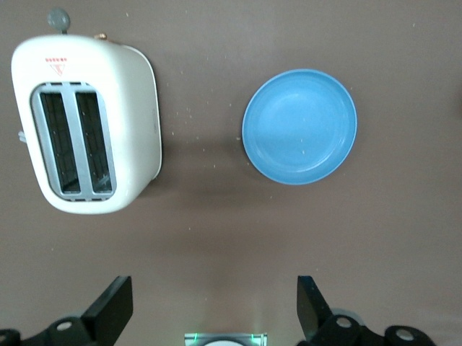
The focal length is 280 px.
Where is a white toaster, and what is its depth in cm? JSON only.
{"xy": [85, 91], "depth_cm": 32.7}
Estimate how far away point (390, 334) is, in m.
0.10
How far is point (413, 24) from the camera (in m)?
0.45
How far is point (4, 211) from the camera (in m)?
0.55
